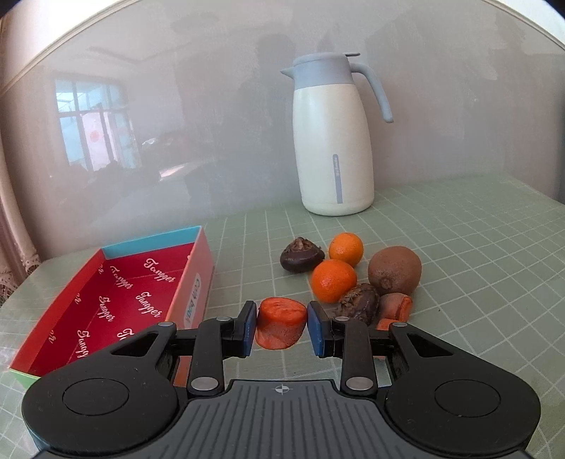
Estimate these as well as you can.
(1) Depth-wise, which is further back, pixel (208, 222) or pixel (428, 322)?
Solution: pixel (208, 222)
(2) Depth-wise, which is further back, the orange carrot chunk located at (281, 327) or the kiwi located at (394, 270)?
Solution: the kiwi
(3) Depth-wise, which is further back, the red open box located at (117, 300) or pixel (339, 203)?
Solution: pixel (339, 203)
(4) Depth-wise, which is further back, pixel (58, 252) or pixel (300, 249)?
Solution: pixel (58, 252)
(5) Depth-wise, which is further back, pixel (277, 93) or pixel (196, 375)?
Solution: pixel (277, 93)
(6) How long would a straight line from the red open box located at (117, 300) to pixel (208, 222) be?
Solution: ~23.5 centimetres
